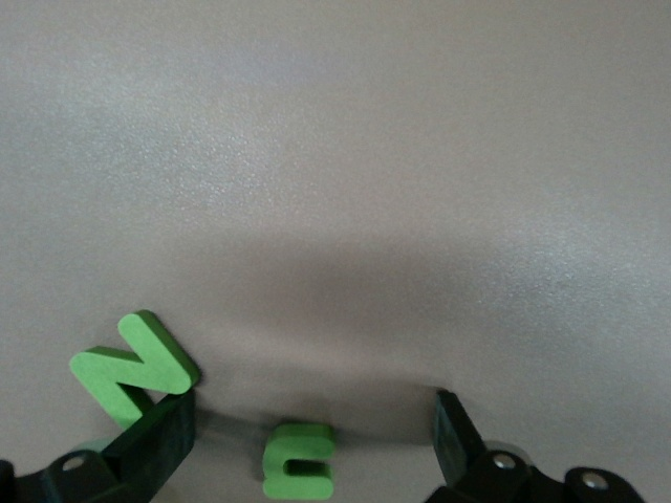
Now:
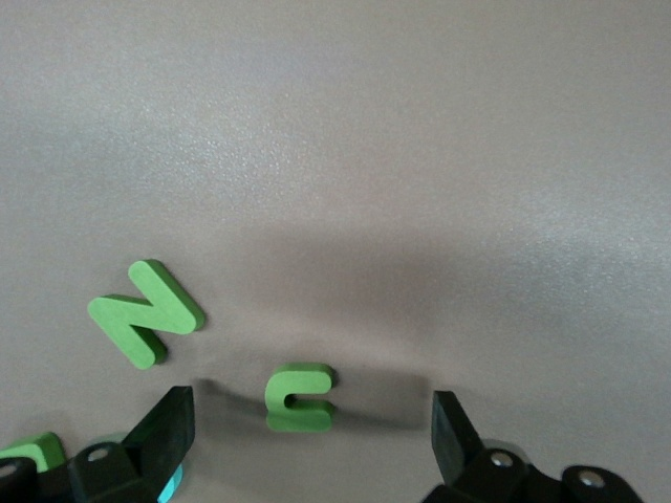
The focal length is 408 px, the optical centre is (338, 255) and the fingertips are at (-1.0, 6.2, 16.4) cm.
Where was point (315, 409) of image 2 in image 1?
[316, 475]
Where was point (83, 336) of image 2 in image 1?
[61, 391]
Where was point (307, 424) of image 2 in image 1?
[307, 491]
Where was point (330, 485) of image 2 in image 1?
out of view
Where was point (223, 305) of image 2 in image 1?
[220, 357]
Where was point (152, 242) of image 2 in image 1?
[143, 288]
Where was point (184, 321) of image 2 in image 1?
[177, 379]
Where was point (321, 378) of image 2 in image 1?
[323, 443]
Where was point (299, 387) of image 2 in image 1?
[299, 452]
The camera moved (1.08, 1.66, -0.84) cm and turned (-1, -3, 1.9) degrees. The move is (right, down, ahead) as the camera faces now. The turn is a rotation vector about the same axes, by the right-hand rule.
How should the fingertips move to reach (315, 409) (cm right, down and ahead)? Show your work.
Match in image 1: (316, 475)
Lens distortion: small
With the camera's turn undone = (316, 475) rotated by (1, 3, -1.9) degrees = (345, 466)
Disparity in y = 466 - 409 = 57 px
Pixels from centre = 466 - 255 = 211 px
Depth = (focal length * move down - pixels from centre * move ahead) / disparity = (408 * 1.66 - 211 * (-0.84)) / 57 = (677.28 - (-177.24)) / 57 = 854.52 / 57 = 15.0 cm
Right of the camera = (x - centre x) * depth / focal length = (315 - 338) * 15.0 / 408 = -0.8 cm
Down from the camera = (y - centre y) * depth / focal length = (409 - 255) * 15.0 / 408 = 5.7 cm
From the fingertips = (right, down, depth) - fingertips = (-0.8, 5.7, 15.0) - (-1.0, 6.2, 16.4) = (0.2, -0.5, -1.4) cm
Between the fingers? yes
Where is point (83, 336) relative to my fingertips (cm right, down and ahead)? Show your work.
Match in image 1: (61, 391)
Lens distortion: small
With the camera's turn undone = (61, 391) rotated by (1, 3, -1.9) degrees = (97, 387)
Disparity in y = 387 - 336 = 51 px
Pixels from centre = 387 - 255 = 132 px
Depth = (focal length * move down - pixels from centre * move ahead) / disparity = (408 * 1.66 - 132 * (-0.84)) / 51 = (677.28 - (-110.88)) / 51 = 788.16 / 51 = 15.5 cm
Right of the camera = (x - centre x) * depth / focal length = (83 - 338) * 15.5 / 408 = -9.7 cm
Down from the camera = (y - centre y) * depth / focal length = (336 - 255) * 15.5 / 408 = 3.1 cm
From the fingertips = (right, down, depth) - fingertips = (-9.7, 3.1, 15.5) - (-1.0, 6.2, 16.4) = (-8.7, -3.1, -0.9) cm
Between the fingers? no
